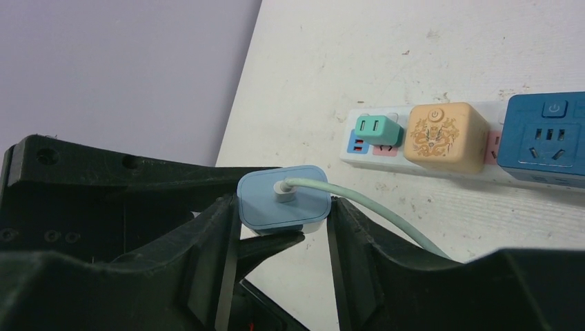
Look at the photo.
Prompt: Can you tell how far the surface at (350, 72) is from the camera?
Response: Approx. 491 mm.

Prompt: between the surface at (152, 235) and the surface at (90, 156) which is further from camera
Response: The surface at (152, 235).

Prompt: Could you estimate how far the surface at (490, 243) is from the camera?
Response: Approx. 297 mm.

